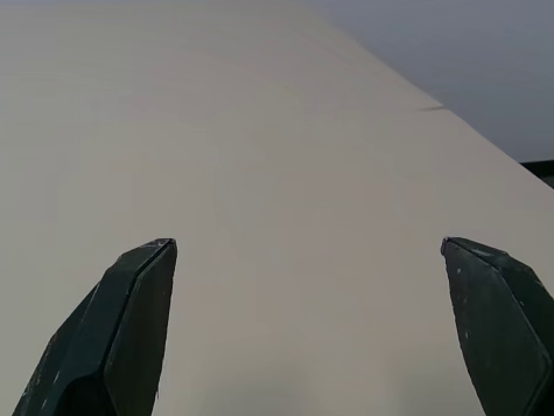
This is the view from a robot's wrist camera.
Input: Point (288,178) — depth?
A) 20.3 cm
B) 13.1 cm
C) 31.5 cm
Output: C) 31.5 cm
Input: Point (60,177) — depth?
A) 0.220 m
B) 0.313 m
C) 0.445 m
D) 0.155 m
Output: B) 0.313 m
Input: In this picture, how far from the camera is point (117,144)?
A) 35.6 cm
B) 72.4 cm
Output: A) 35.6 cm
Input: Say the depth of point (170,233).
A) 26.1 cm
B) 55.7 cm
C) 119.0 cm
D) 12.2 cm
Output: A) 26.1 cm
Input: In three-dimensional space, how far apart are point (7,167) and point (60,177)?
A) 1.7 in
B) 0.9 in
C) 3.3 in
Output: A) 1.7 in
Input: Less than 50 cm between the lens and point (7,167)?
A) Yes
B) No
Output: A) Yes
